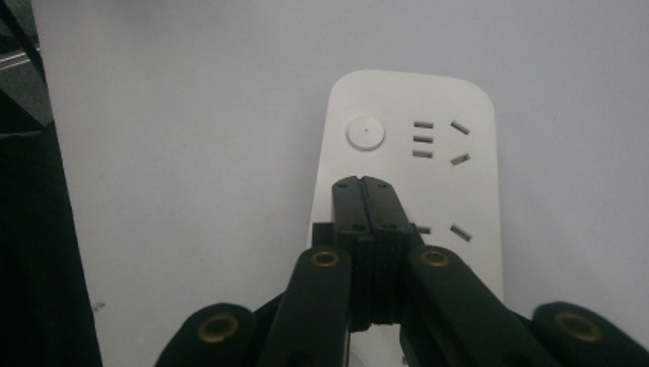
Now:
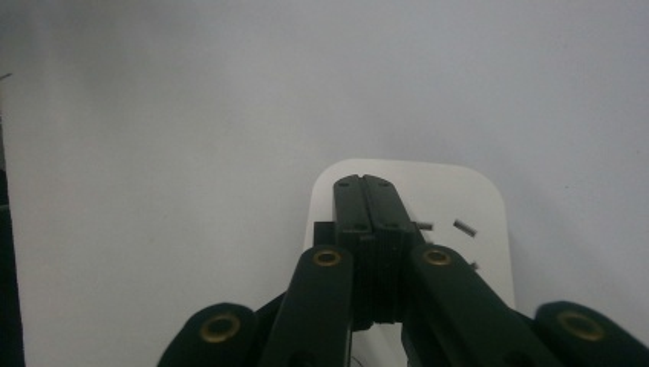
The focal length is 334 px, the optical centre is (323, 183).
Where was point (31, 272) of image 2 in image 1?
[75, 165]
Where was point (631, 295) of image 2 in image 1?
[595, 209]
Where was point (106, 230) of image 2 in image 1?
[140, 133]
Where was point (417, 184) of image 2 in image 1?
[423, 94]
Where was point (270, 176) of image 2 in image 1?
[290, 96]
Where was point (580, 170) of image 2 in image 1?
[566, 107]
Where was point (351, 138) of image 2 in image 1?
[364, 67]
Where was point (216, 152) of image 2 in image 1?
[241, 72]
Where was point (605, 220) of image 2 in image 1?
[582, 149]
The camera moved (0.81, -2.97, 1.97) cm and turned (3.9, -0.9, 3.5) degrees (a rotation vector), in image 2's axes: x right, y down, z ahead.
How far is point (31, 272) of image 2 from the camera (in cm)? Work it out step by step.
Match in image 1: (75, 165)
Lens distortion: small
With the camera's turn undone = (75, 165) rotated by (-3.9, 0.9, -3.5) degrees = (83, 203)
Shift in y = 203 - 272 = -69 px
Pixels from centre = 203 - 183 = 20 px
Depth = (focal length * move down - pixels from centre * move ahead) / shift = (334 * (-2.97) - 20 * 1.97) / (-69) = (-991.98 - 39.4) / (-69) = -1031.38 / (-69) = 14.9 cm
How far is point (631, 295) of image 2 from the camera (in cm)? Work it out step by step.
Match in image 1: (595, 209)
Lens distortion: small
With the camera's turn undone = (595, 209) rotated by (-3.9, 0.9, -3.5) degrees = (607, 215)
Shift in y = 215 - 295 = -80 px
Pixels from centre = 215 - 183 = 32 px
Depth = (focal length * move down - pixels from centre * move ahead) / shift = (334 * (-2.97) - 32 * 1.97) / (-80) = (-991.98 - 63.04) / (-80) = -1055.02 / (-80) = 13.2 cm
